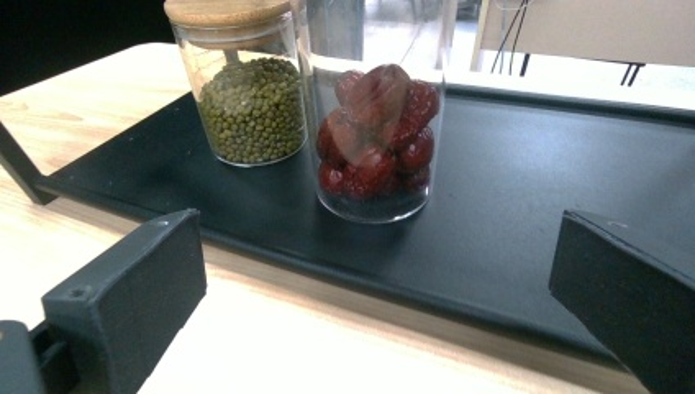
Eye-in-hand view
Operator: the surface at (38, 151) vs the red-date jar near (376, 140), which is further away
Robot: The surface at (38, 151), I'd say.
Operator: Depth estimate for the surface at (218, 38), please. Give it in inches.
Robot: It's about 6.6 inches away.
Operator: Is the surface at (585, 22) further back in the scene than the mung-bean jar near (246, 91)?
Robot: Yes
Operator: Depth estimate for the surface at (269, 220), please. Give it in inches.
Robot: About 7.0 inches from the camera.
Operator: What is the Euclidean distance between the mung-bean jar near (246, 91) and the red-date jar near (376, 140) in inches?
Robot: That's roughly 3.2 inches.
